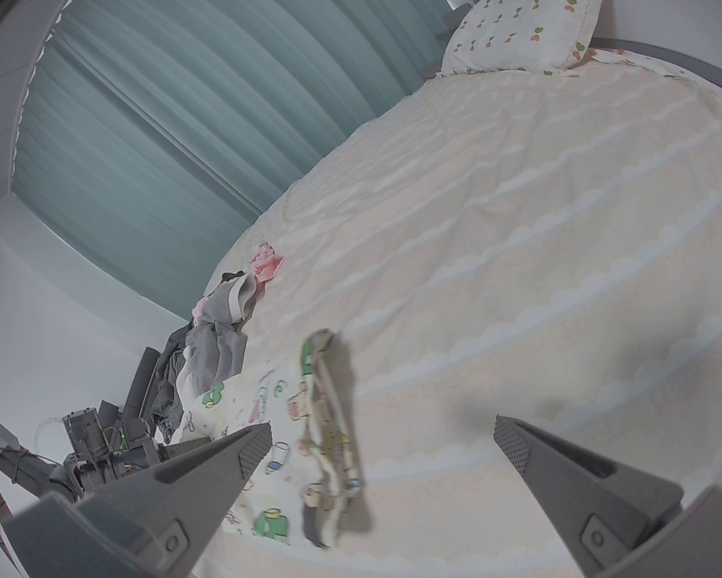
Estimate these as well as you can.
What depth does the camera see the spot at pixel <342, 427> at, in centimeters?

19.8

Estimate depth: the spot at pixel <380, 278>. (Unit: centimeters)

28.6

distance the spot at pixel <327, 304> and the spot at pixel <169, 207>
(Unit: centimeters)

185.1

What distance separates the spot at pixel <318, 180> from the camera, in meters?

0.834

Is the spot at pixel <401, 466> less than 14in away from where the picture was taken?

yes

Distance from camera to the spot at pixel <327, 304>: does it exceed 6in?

yes

